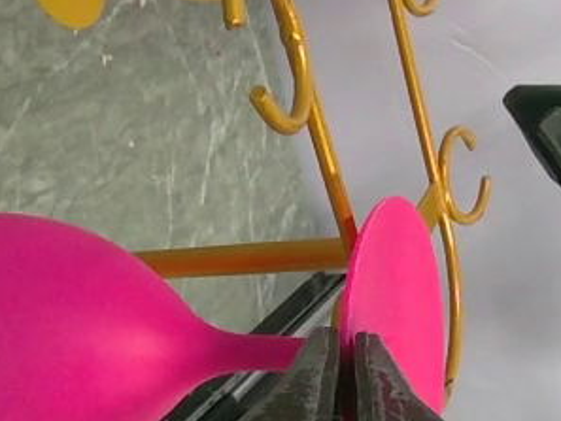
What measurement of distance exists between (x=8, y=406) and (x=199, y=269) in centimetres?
7.6

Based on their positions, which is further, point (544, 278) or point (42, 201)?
point (544, 278)

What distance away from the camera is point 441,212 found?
9.65 inches

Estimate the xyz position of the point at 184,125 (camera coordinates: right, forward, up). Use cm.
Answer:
(-8.3, 66.4, 7.4)

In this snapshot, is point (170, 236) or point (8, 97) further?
point (170, 236)

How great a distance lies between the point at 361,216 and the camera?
0.86m

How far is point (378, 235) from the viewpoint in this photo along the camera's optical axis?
163 mm

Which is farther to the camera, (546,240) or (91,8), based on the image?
(546,240)

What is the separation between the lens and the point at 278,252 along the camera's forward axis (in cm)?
23.2

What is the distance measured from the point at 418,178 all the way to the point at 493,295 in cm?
16.4

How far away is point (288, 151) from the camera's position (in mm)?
819

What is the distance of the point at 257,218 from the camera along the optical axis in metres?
0.76

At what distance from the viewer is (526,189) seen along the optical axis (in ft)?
2.54

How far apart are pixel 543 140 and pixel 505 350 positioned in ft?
1.76

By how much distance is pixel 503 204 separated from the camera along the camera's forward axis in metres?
0.79

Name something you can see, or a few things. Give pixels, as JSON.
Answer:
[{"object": "gold wire rack", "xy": [225, 255]}]

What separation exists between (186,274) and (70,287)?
63 mm

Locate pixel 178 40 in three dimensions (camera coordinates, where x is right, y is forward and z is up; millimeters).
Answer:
(-88, 666, 148)
